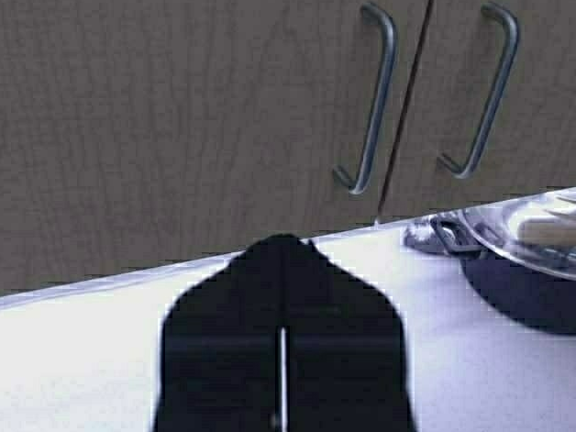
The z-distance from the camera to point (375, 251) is 907 mm.
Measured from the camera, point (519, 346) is 783 mm away.
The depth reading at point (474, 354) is 766 mm.
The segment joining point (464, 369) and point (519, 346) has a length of 93 mm.
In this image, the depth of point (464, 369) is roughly 746 mm.
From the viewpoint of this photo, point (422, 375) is 732 mm away.
